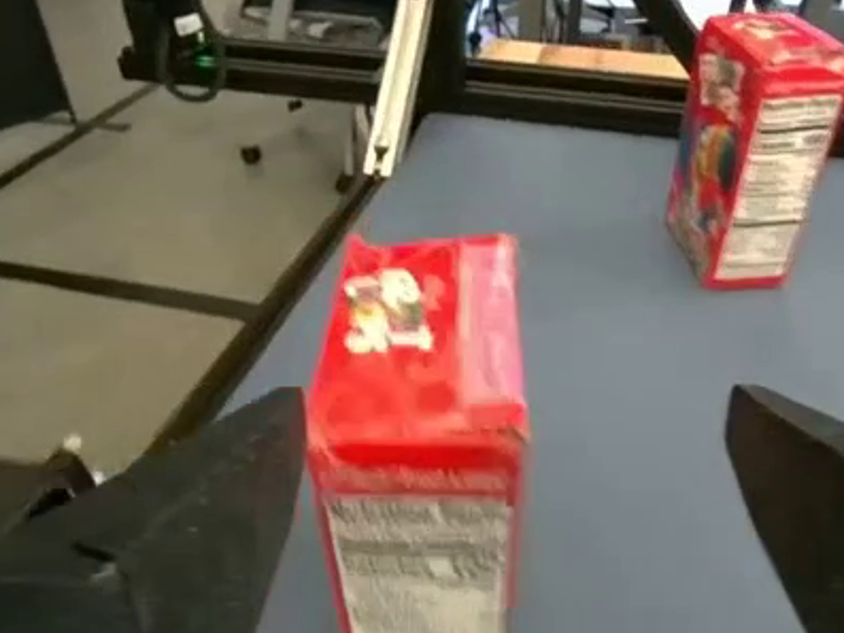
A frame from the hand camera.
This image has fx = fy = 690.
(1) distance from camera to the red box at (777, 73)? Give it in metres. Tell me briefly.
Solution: Along the camera's viewing axis, the red box at (777, 73) is 0.288 metres out.
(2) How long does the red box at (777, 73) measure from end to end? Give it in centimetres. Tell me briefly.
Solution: At its longest, the red box at (777, 73) measures roughly 13.1 centimetres.
